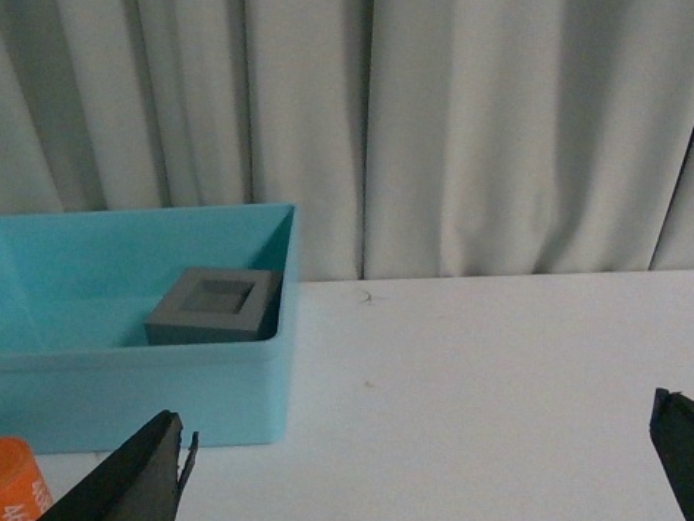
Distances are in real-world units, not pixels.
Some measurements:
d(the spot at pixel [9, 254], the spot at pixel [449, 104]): 46.5 cm
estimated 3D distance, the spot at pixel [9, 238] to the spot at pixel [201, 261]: 19.4 cm
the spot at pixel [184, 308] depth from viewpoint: 46.2 cm
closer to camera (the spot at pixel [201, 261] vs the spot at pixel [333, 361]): The spot at pixel [333, 361]
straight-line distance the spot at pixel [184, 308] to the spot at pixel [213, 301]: 2.7 cm
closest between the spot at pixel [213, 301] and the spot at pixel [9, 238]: The spot at pixel [213, 301]
